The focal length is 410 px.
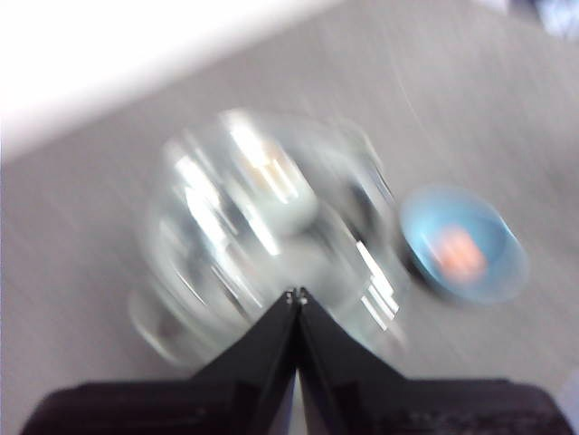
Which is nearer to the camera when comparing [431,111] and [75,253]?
[75,253]

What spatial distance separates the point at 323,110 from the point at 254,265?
35.0 centimetres

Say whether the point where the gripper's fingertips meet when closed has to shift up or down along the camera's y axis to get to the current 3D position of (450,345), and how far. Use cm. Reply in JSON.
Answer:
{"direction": "down", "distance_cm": 11.1}

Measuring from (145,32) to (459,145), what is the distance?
1.930 feet

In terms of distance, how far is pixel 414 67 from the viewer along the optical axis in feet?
2.54

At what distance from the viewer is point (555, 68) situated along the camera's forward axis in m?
0.76

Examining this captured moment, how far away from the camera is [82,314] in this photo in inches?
19.08

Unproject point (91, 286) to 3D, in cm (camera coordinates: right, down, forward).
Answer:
(-25.2, 8.5, 51.0)

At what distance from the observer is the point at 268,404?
0.265 feet

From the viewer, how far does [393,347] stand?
44.7cm

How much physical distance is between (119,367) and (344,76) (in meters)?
0.60

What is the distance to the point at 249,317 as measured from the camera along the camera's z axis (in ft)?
1.43

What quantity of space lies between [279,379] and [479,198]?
547 mm

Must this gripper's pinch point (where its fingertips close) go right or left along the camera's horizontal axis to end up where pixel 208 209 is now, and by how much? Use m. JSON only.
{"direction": "left", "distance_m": 0.085}

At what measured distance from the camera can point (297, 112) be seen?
0.71 m

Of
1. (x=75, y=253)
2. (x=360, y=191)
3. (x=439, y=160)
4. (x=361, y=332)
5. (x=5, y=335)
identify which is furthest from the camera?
(x=439, y=160)

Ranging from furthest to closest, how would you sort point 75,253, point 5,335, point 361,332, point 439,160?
1. point 439,160
2. point 75,253
3. point 5,335
4. point 361,332

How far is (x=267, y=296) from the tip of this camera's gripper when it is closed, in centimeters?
33.6

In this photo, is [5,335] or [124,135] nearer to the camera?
[5,335]

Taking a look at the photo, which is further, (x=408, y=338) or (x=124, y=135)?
(x=124, y=135)

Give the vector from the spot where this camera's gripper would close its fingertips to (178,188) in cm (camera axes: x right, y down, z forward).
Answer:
(-11.8, -5.7, 28.0)

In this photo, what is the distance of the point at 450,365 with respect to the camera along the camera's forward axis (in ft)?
1.42

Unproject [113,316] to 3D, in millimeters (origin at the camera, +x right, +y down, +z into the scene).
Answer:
(-213, 115, 482)

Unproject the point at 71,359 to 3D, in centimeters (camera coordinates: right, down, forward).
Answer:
(-24.6, 15.4, 45.1)

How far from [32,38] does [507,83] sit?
2.600 feet

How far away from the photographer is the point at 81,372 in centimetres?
44.1

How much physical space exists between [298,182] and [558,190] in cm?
41.9
